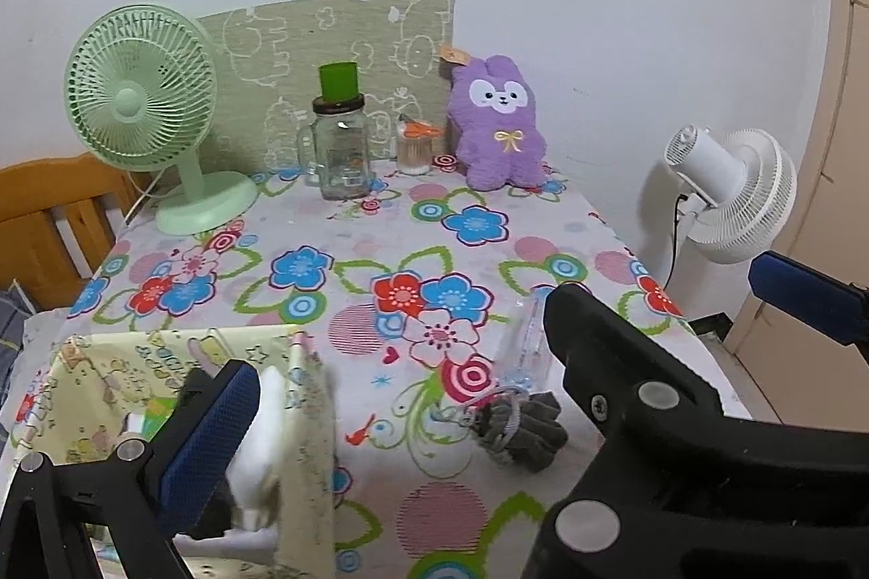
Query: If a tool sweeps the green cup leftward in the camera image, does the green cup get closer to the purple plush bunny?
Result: No.
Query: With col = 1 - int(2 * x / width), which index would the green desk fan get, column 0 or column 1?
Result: Column 1.
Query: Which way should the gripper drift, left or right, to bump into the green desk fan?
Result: Left.
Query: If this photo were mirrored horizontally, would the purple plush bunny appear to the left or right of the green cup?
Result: Left.
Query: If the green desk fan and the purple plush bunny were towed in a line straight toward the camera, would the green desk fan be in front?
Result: Yes.
